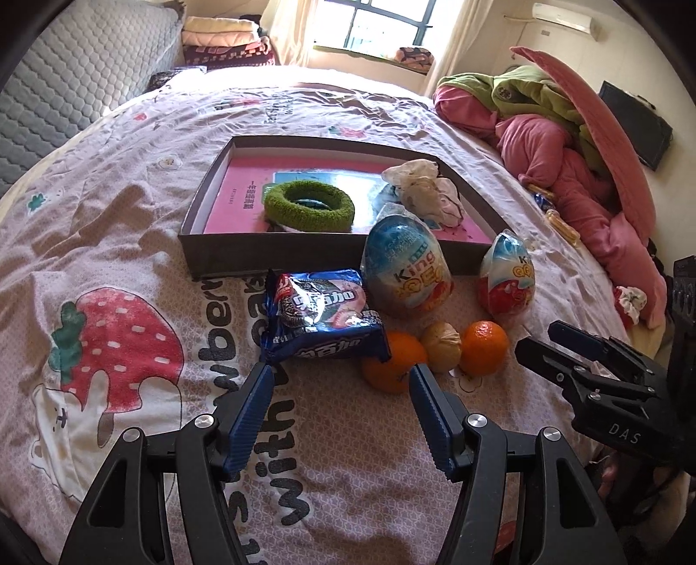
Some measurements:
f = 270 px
How wide is the blue cookie pack @ (320, 314), for grasping purposes?
a: 0.8 cm b: 5.8 cm c: 1.5 cm d: 3.0 cm
b
Give me the depth of the blue cookie pack @ (320, 314).
a: 13.5 cm b: 29.7 cm
a
Length of the straight line joining the blue cookie pack @ (320, 314) and the box @ (225, 236)?
a: 11.5 cm b: 8.1 cm
b
